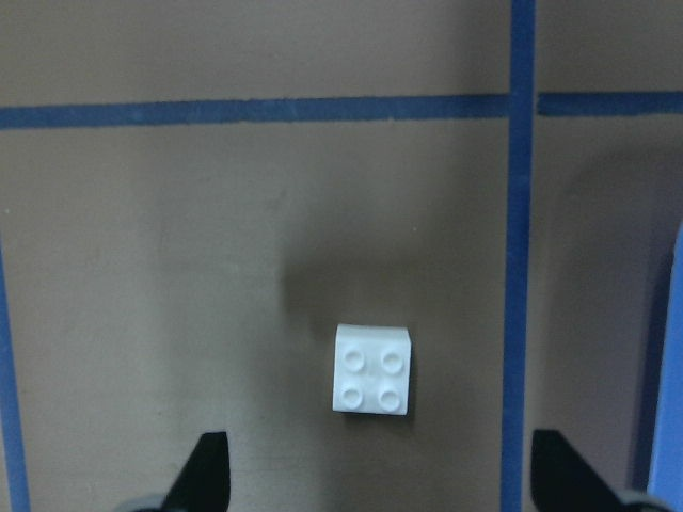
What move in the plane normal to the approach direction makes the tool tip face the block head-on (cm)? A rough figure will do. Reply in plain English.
In the plane at right angles to the fingers, the tool must move to align with the block by 0 centimeters left and 1 centimeter up.

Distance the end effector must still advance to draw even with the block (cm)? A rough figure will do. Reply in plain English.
Only counting the approach direction, the block is forward of the fingertip plane by 5 centimeters.

